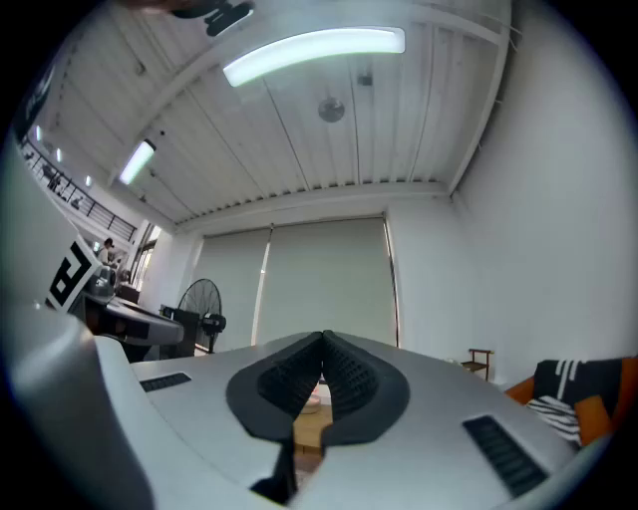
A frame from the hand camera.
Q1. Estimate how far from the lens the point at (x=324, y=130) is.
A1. 1.51 m

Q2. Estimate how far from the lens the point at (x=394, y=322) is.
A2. 1.67 m

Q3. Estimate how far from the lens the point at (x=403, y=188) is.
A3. 2.08 m

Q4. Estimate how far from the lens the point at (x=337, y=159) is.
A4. 1.88 m

